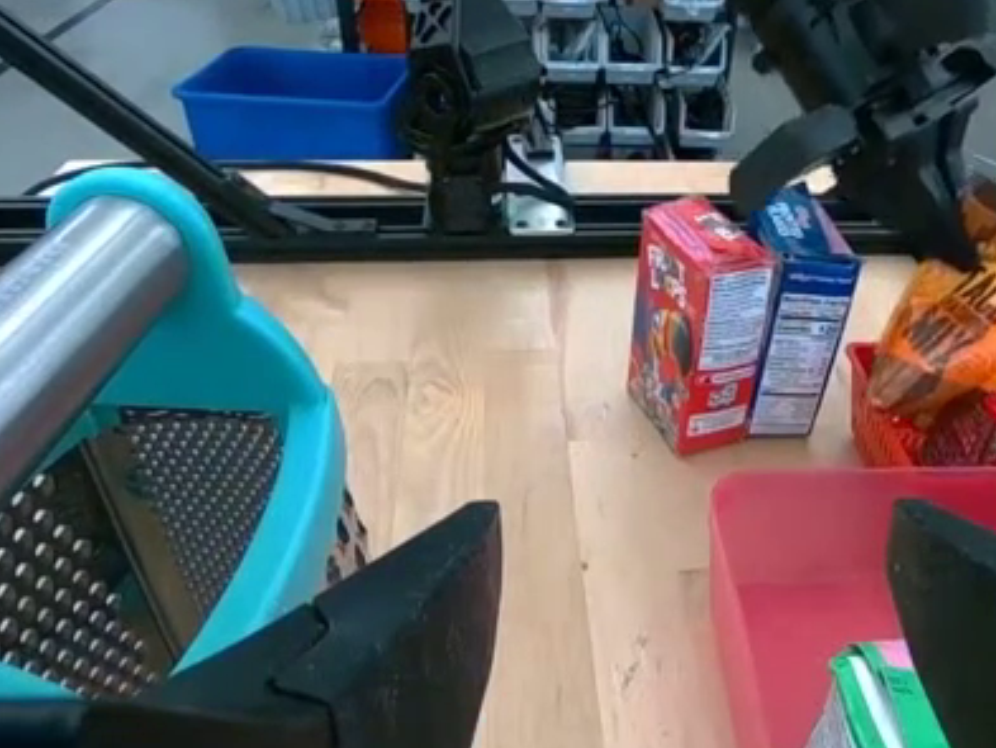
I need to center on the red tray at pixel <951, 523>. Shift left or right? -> right
